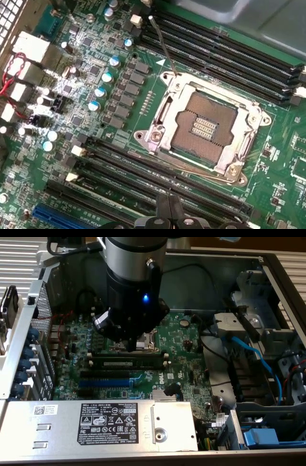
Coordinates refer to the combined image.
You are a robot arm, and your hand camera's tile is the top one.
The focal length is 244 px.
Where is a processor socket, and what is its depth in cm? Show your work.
Position in the image: (203, 127)
Endpoints: (157, 111), (250, 148)
Size in pixels = √((250 - 157)² + (148 - 111)²) = 100 px
Physical size ≈ 8.3 cm
Distance from the camera = focal length · physical size / size in pixels = 244 · 8.3 / 100 = 20.3 cm
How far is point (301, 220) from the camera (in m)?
0.201
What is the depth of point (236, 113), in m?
0.207
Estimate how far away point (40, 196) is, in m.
0.202
